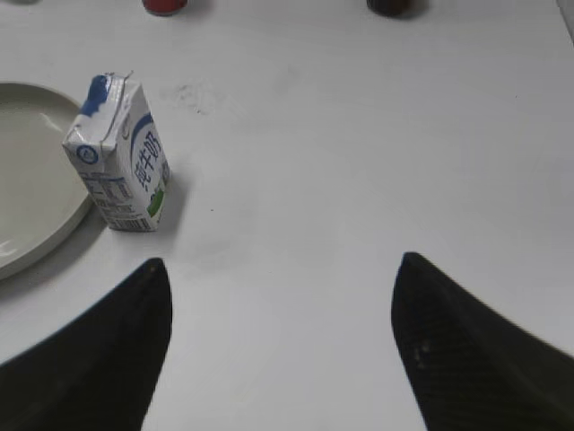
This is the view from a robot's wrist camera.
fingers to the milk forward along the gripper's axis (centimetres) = 14.8
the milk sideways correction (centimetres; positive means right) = -9.4
